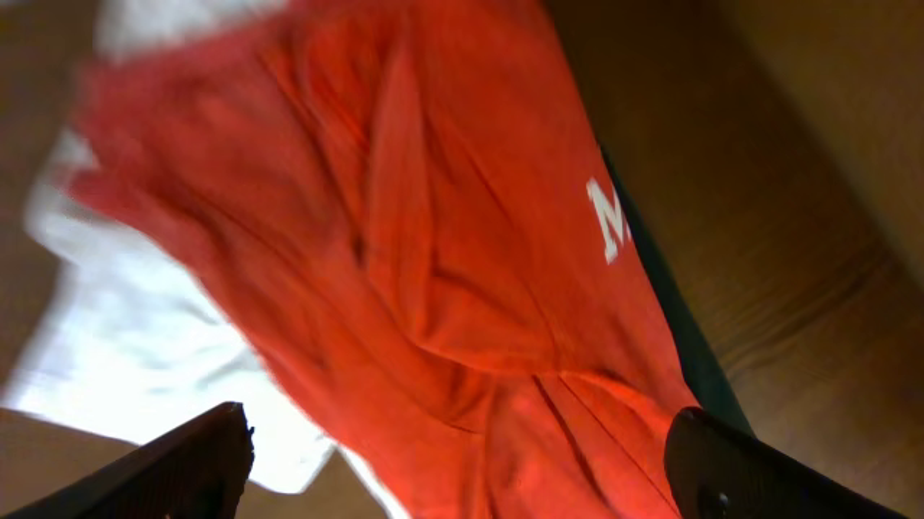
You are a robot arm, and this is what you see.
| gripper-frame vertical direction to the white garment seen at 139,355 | Down. |
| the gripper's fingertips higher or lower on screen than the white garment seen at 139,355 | Lower. |
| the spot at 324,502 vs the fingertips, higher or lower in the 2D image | Lower. |
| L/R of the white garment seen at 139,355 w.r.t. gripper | Left. |
